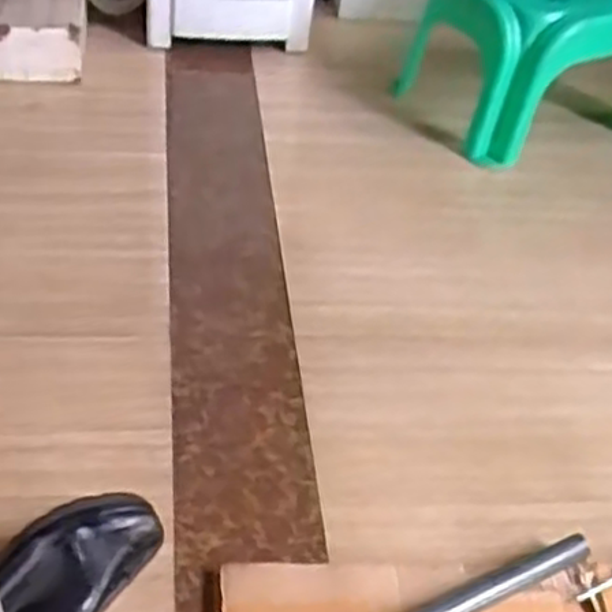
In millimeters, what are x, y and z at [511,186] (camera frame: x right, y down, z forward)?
(319, -186, 1429)

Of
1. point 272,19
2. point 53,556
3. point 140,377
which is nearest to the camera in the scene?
point 53,556

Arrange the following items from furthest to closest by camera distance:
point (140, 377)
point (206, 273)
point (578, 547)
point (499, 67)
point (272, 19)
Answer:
1. point (272, 19)
2. point (499, 67)
3. point (206, 273)
4. point (140, 377)
5. point (578, 547)

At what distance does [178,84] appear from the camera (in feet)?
4.935

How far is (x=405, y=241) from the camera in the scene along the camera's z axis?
127.8 centimetres

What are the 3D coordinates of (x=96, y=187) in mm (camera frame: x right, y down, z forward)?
(-297, -167, 1259)

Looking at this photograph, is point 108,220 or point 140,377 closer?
point 140,377

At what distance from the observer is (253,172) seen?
136.3 cm

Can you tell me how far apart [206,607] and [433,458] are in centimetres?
30.9

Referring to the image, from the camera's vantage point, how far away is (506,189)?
1424 millimetres

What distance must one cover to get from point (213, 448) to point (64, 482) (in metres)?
0.160

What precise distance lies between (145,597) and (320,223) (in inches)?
25.46

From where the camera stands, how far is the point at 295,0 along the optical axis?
5.196 ft

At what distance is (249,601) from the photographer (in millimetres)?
816

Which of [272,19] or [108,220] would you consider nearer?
[108,220]

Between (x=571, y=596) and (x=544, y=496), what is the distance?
13.7cm

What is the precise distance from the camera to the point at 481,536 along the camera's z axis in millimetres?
921

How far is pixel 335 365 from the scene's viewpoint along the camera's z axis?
1.067 metres

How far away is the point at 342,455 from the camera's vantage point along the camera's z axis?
980mm

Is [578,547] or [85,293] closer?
[578,547]

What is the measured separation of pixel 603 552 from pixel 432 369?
286 mm

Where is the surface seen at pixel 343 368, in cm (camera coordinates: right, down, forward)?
(4.4, 7.4, 106.5)

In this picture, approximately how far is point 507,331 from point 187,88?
26.87 inches
